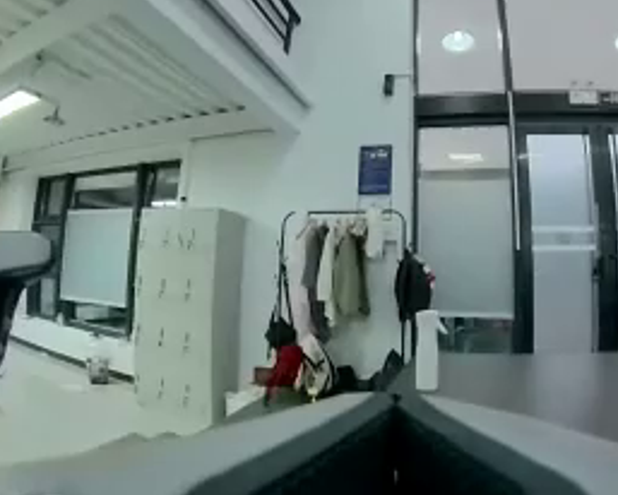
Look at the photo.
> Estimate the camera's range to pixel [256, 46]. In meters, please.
2.436
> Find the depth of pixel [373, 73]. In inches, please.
122.0
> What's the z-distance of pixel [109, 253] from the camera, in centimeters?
459.4
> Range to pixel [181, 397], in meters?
3.111
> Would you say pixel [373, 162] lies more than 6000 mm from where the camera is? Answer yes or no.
no
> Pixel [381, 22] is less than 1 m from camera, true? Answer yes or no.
no
